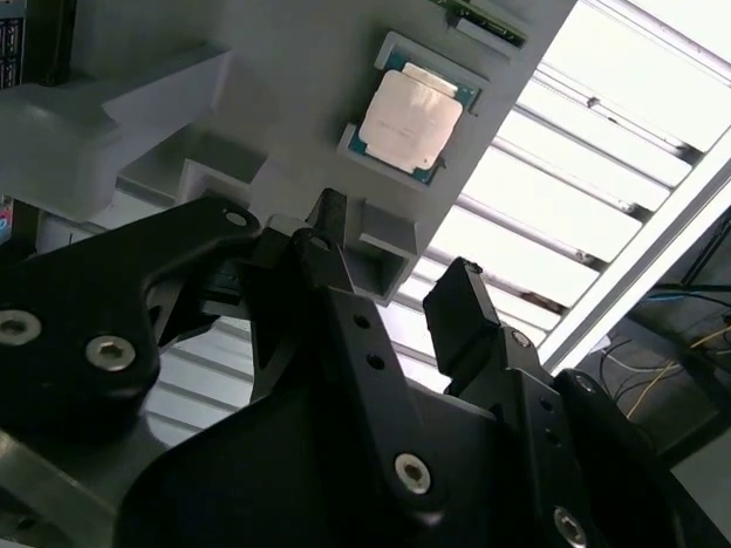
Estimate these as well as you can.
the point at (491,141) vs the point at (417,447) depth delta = 7.2 inches.
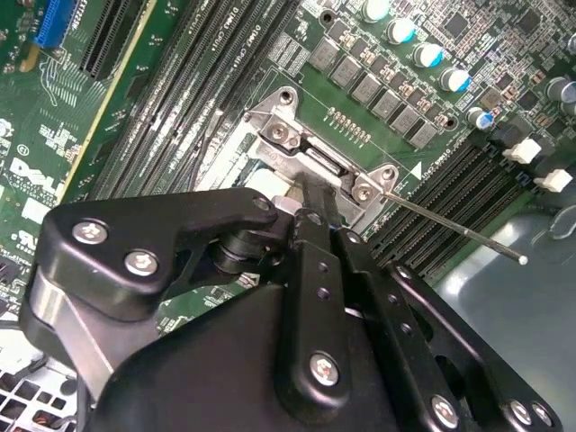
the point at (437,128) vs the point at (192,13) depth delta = 0.8 inches.
